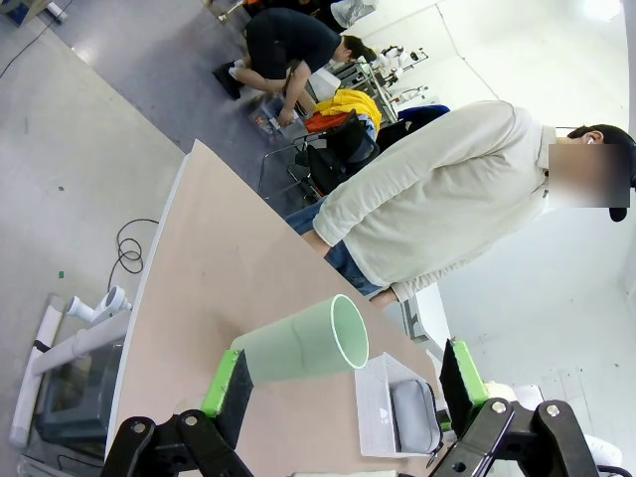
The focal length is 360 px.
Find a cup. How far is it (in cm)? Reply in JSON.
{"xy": [303, 343], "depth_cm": 38.1}
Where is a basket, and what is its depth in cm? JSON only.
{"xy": [373, 402], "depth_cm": 66.4}
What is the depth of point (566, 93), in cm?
353.3
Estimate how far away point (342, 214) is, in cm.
81.8
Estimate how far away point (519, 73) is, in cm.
414.3
